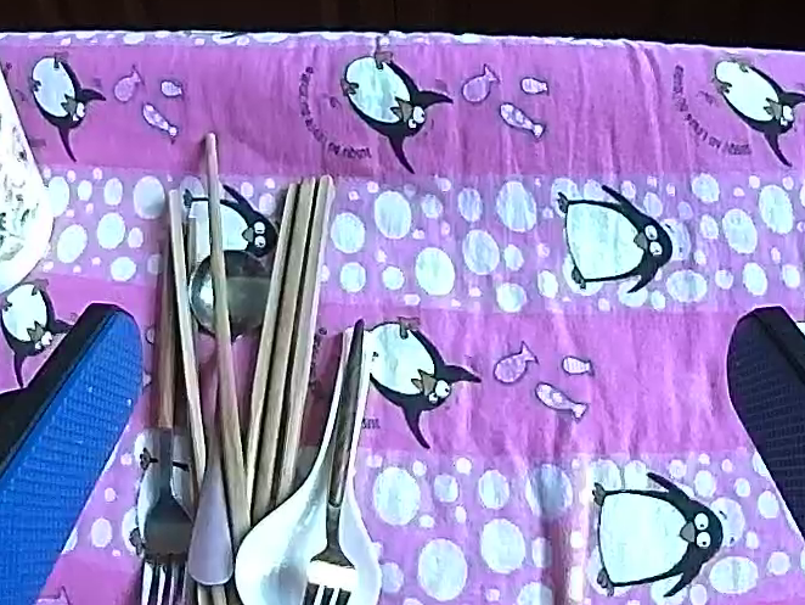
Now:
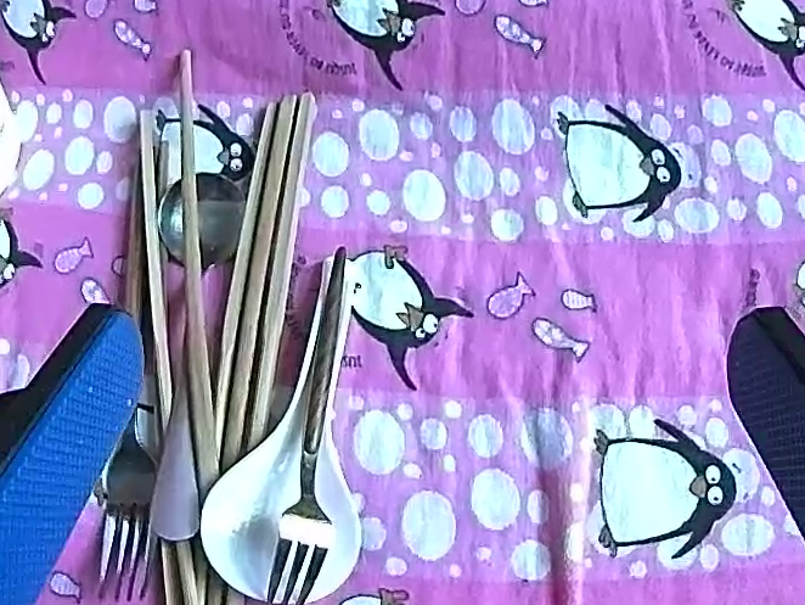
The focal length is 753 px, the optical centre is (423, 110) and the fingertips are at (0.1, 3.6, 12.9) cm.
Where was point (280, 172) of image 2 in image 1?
[302, 248]
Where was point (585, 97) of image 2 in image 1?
[583, 179]
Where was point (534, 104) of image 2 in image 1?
[536, 185]
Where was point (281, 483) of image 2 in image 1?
[308, 534]
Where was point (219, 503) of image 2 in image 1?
[251, 552]
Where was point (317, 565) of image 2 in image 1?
out of view
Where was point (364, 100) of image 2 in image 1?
[378, 182]
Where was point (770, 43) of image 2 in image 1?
[755, 122]
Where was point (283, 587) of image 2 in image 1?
out of view
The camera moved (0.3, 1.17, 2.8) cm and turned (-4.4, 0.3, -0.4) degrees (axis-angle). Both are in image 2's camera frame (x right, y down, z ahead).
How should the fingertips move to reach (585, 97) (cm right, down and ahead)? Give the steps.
Same point in image 1: (583, 179)
Lens distortion: small
With the camera's turn undone = (583, 179) rotated by (4.4, -0.3, 0.4) degrees = (578, 122)
Disparity in y = 122 - 97 = 25 px
Pixels from centre = 122 - 110 = 12 px
Depth = (focal length * move down - pixels from centre * move ahead) / disparity = (753 * 1.17 - 12 * 2.8) / 25 = (881.01 - 33.6) / 25 = 847.41 / 25 = 33.9 cm
Right of the camera = (x - centre x) * depth / focal length = (585 - 423) * 33.9 / 753 = 7.3 cm
Down from the camera = (y - centre y) * depth / focal length = (97 - 110) * 33.9 / 753 = -0.6 cm
Offset = (right, down, depth) - fingertips = (7.3, -0.6, 33.9) - (0.1, 3.6, 12.9) = (7.2, -4.2, 21.0) cm
Would closing now pinch that exact spot? no
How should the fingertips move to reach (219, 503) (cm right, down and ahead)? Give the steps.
Same point in image 1: (251, 552)
Lens distortion: large, but it mostly cancels out here
With the camera's turn undone = (251, 552) rotated by (4.4, -0.3, 0.4) degrees = (251, 477)
Disparity in x = 251 - 219 = 32 px
Pixels from centre = 251 - 423 = -172 px
Depth = (focal length * move right - pixels from centre * move ahead) / disparity = (753 * 0.3 - (-172) * 2.8) / 32 = (225.9 - (-481.6)) / 32 = 707.5 / 32 = 22.1 cm
Right of the camera: about -6.8 cm
Down from the camera: about 13.1 cm
Offset = (right, down, depth) - fingertips = (-6.8, 13.1, 22.1) - (0.1, 3.6, 12.9) = (-6.9, 9.5, 9.2) cm
Would closing now pinch that exact spot? no
